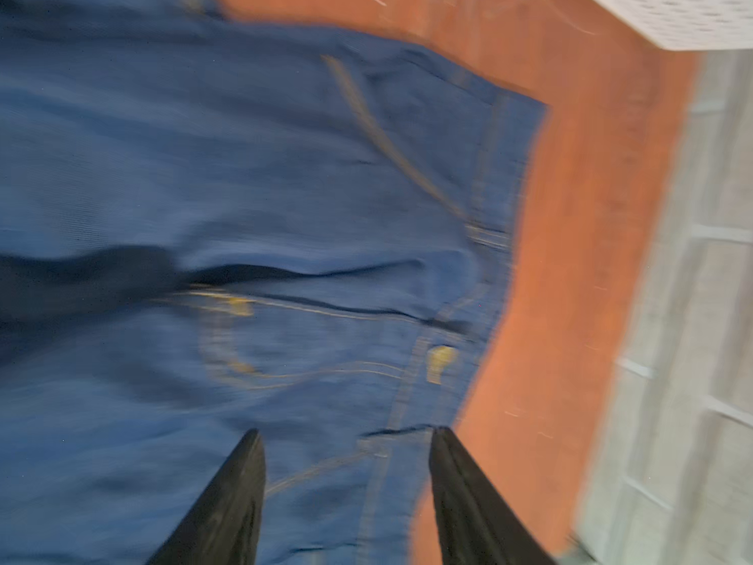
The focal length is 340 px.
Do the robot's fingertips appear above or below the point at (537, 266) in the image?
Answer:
below
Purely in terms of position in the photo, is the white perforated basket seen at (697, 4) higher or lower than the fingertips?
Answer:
higher
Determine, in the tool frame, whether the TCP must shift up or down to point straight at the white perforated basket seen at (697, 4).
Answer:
up
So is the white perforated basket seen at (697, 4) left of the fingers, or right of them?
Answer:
right
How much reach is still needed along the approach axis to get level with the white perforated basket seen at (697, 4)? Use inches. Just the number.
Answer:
8.1
